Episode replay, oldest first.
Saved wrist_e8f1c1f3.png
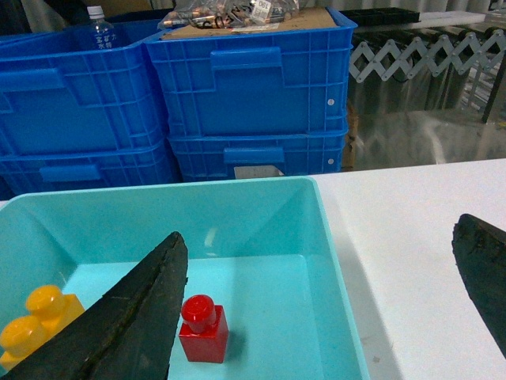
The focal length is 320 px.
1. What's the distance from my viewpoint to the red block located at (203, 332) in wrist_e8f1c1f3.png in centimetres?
26.6
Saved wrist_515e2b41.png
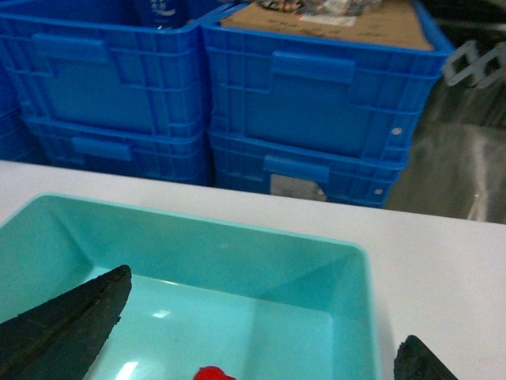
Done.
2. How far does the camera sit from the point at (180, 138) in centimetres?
51.0
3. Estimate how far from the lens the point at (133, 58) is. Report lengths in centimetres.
42.4
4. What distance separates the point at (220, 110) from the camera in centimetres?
50.3
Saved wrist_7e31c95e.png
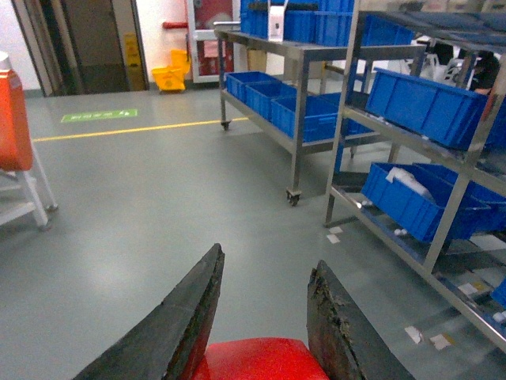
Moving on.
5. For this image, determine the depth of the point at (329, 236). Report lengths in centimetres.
166.4
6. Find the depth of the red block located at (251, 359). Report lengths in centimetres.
8.1
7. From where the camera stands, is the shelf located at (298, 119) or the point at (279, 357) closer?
point at (279, 357)
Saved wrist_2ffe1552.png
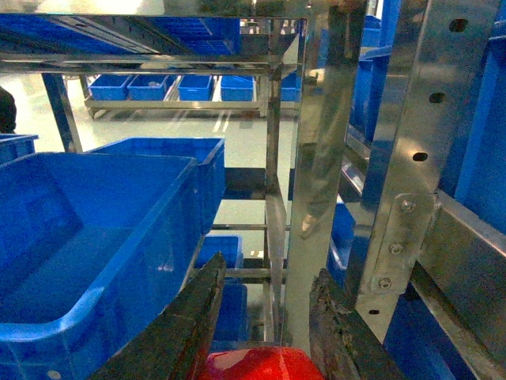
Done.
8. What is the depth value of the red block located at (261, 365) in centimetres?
7.8
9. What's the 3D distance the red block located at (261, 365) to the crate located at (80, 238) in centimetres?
64.6
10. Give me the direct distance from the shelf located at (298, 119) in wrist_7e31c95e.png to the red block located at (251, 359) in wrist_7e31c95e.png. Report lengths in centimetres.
164.7
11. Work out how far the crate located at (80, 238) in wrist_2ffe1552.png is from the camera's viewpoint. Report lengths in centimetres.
62.1
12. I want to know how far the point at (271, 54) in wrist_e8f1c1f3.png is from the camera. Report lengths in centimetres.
46.0
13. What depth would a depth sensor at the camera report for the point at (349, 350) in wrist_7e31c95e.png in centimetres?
6.7
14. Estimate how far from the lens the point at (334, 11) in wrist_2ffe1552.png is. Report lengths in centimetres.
19.0
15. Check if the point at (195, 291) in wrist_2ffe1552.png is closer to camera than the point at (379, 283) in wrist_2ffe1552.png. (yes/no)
Yes
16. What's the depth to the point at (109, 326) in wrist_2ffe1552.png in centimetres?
27.5
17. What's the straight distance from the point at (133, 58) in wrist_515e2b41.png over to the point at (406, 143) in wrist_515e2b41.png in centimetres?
40.7
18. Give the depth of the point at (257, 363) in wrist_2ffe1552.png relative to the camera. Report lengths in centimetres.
7.7
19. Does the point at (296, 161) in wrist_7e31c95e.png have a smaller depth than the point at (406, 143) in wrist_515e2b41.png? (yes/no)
No
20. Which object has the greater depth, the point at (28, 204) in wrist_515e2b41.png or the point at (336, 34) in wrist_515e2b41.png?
point at (336, 34) in wrist_515e2b41.png
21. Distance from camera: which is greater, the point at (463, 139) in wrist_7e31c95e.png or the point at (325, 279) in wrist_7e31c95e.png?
point at (463, 139) in wrist_7e31c95e.png
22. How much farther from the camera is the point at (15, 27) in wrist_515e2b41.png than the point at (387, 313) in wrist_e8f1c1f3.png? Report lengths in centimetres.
9.8
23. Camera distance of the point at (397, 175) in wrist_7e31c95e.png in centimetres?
135.3
